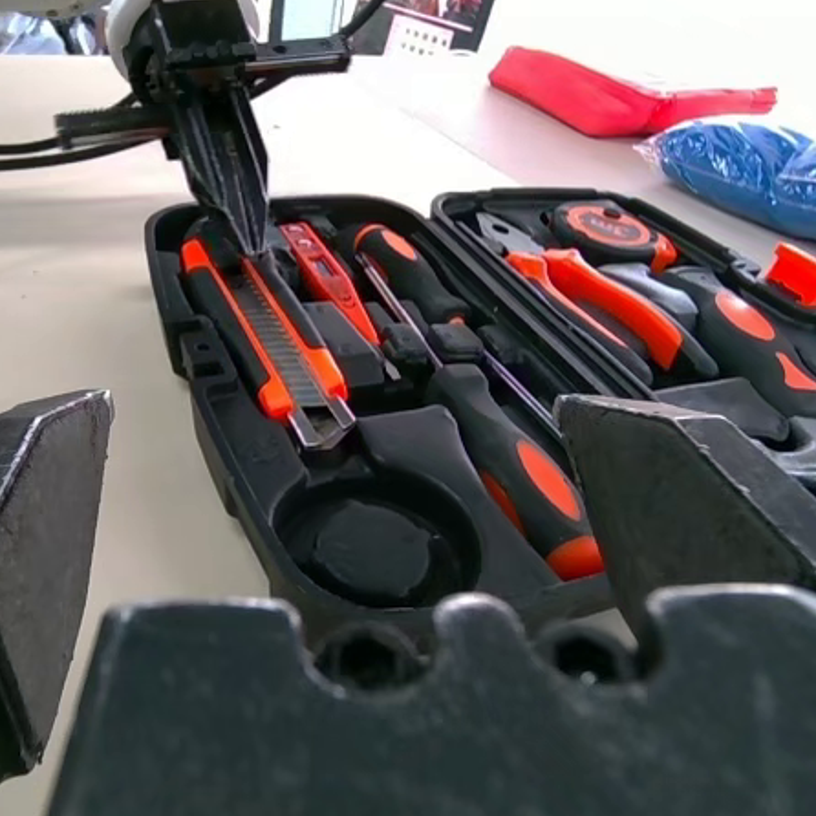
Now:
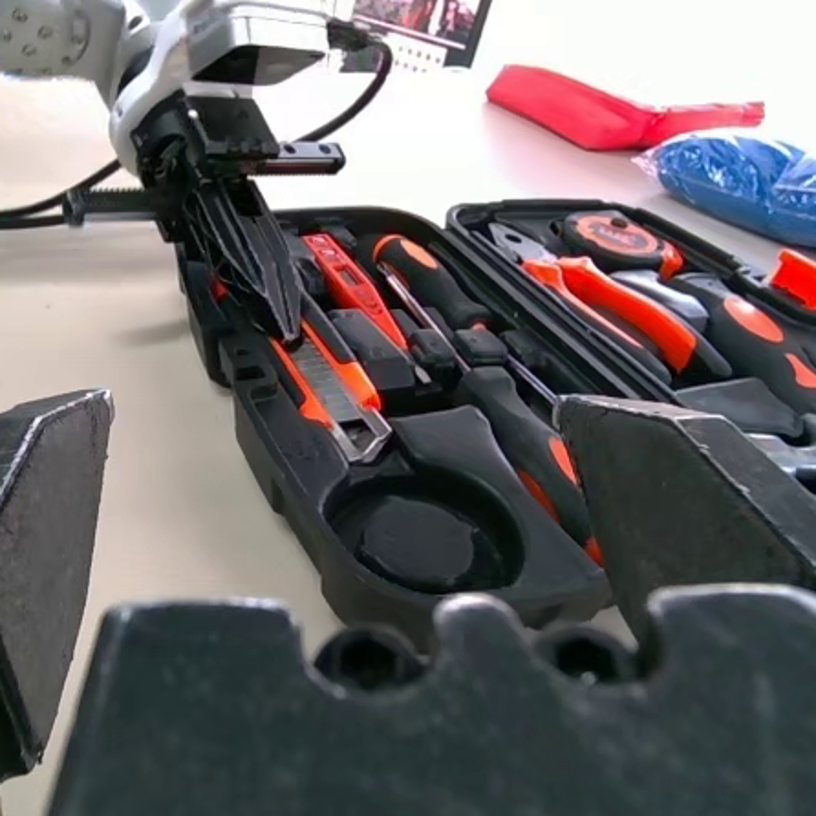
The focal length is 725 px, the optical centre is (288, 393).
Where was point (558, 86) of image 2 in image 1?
[562, 70]
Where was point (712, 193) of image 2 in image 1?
[715, 182]
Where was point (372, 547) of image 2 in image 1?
[324, 555]
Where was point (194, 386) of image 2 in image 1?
[157, 383]
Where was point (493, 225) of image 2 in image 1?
[480, 215]
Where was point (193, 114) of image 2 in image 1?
moved
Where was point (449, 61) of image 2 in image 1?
[455, 44]
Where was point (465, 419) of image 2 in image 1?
[432, 420]
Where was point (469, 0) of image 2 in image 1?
out of view
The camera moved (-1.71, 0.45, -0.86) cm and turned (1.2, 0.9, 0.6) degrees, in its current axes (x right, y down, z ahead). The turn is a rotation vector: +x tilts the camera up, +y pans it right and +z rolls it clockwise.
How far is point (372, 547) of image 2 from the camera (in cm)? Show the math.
Same point in image 1: (324, 555)
Lens distortion: small
With the camera's turn undone = (324, 555) rotated by (-1.2, -0.9, -0.6) degrees = (315, 571)
Disparity in x = 315 - 372 = -57 px
Pixels from centre = 315 - 288 = 27 px
Depth = (focal length × move right - pixels from centre × move ahead) / disparity = (725 × (-1.71) - 27 × (-0.86)) / (-57) = (-1239.75 - (-23.22)) / (-57) = -1216.53 / (-57) = 21.3 cm
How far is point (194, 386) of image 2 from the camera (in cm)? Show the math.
Same point in image 1: (157, 383)
Lens distortion: small
With the camera's turn undone = (157, 383) rotated by (-1.2, -0.9, -0.6) degrees = (145, 400)
Disparity in x = 145 - 194 = -49 px
Pixels from centre = 145 - 288 = -143 px
Depth = (focal length × move right - pixels from centre × move ahead) / disparity = (725 × (-1.71) - (-143) × (-0.86)) / (-49) = (-1239.75 - 122.98) / (-49) = -1362.73 / (-49) = 27.8 cm
